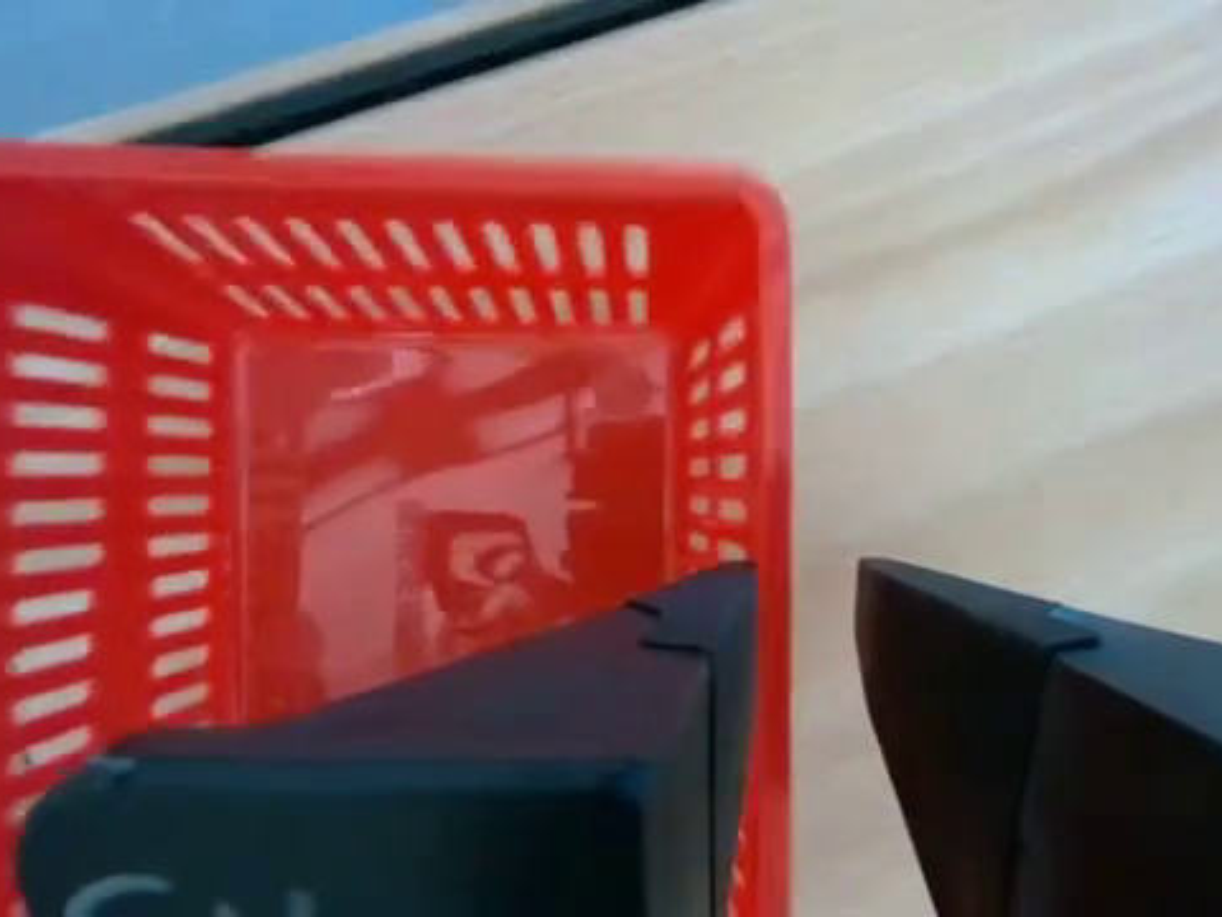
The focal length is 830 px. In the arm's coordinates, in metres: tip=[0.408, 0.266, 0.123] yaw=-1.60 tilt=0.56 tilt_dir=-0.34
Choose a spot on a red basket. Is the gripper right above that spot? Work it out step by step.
Red basket: pixel (352, 406)
Going straight down, the gripper lands at: (789, 609)
Offset right in the image ≈ -0.075 m
Offset up in the image ≈ 0.042 m
Image right, in the arm's axes = (cos(yaw), sin(yaw)) = (cos(-1.60), sin(-1.60)) = (-0.029, -1.000)
Image up, in the arm's axes = (-sin(yaw), cos(yaw)) = (1.000, -0.029)
Move = offset right × image right + offset up × image up = -0.075 × (-0.029, -1.000) + 0.042 × (1.000, -0.029) = (0.044, 0.074) m
Target = tip + move = (0.408, 0.266) + (0.044, 0.074) = (0.452, 0.340) m
Distance to move = √(0.044² + 0.074²) = 0.086 m
Lined up (within 0.02 m)? 0.086 ≥ 0.02, so no
